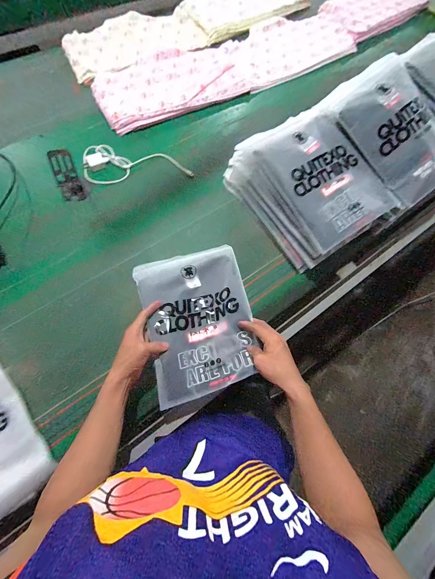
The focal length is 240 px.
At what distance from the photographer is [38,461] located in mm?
455

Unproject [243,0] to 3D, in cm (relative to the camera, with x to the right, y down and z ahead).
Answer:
(10.4, -117.3, 98.7)

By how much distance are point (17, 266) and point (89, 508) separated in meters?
0.581

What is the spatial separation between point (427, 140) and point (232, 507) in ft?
2.752

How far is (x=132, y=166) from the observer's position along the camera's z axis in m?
0.726

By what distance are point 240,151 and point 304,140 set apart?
0.157 m

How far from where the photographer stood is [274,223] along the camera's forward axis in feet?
2.119

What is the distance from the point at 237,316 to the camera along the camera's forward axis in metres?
0.519

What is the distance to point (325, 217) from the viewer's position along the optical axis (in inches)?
22.17

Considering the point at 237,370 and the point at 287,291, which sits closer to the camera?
the point at 237,370

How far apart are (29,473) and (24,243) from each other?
517 millimetres

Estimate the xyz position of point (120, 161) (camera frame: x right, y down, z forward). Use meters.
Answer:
(-0.289, -0.379, 0.723)

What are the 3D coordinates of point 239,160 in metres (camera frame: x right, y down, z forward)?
(0.058, -0.342, 0.643)

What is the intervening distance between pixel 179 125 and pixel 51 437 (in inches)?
36.00

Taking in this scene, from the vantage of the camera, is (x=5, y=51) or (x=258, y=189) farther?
(x=5, y=51)

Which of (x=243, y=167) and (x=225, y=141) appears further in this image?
(x=225, y=141)

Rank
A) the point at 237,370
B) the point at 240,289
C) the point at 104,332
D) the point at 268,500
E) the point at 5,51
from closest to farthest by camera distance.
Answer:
the point at 268,500, the point at 237,370, the point at 240,289, the point at 104,332, the point at 5,51

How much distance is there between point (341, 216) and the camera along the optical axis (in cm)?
56.2

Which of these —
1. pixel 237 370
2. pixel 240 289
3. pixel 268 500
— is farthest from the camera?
pixel 240 289

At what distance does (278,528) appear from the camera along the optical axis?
0.818ft

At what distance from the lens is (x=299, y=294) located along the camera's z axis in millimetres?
644

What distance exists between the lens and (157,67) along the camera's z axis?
2.744 feet

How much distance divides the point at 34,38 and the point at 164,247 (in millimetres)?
1030
